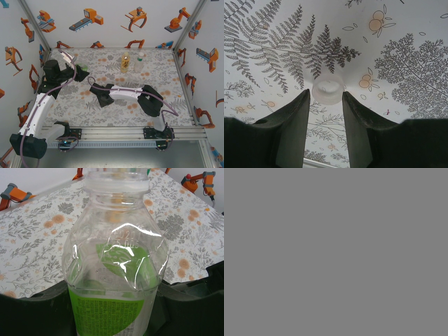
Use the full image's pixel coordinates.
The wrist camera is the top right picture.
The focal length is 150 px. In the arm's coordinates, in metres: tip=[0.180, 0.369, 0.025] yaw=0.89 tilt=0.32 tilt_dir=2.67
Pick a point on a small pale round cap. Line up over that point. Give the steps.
Small pale round cap: at (327, 92)
Where the gripper would land: (327, 85)
Offset right in the image ~ 0.000 m
Offset up in the image ~ -0.009 m
Image right, in the arm's axes = (cos(yaw), sin(yaw)) = (cos(0.89), sin(0.89)) = (0.629, 0.777)
Image up, in the arm's axes = (-sin(yaw), cos(yaw)) = (-0.777, 0.629)
Move = offset right * image right + offset up * image up = 0.000 * (0.629, 0.777) + (-0.009) * (-0.777, 0.629) = (0.007, -0.006) m
Goal = tip + move = (0.180, 0.369) + (0.007, -0.006) = (0.187, 0.363) m
Distance to move = sqrt(0.007**2 + (-0.006)**2) = 0.009 m
Already lined up (within 0.02 m)? 0.009 < 0.02, so yes
